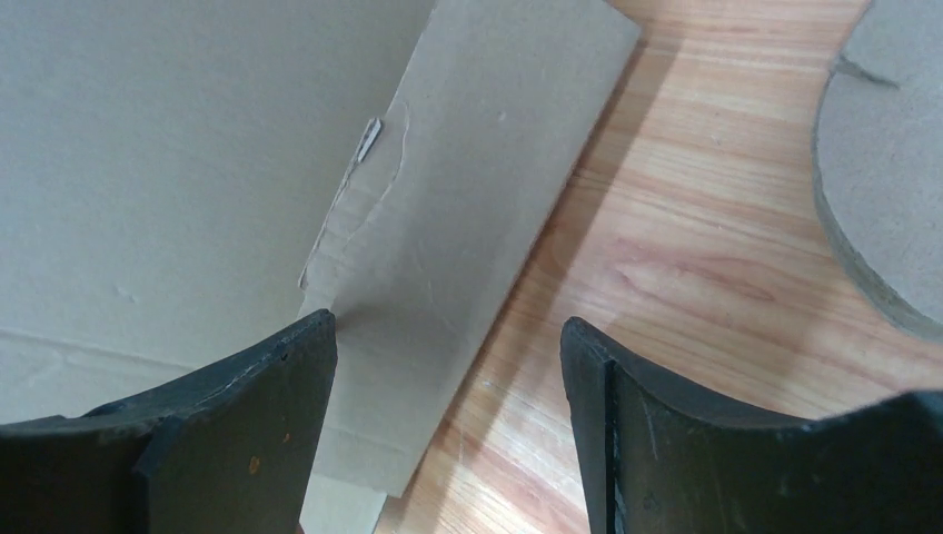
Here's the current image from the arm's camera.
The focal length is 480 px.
the thin cardboard at pixel (466, 155) depth along approach from fingertips	0.045 metres
L/R offset from the fingertips to the thin cardboard at pixel (466, 155)	0.006 metres right
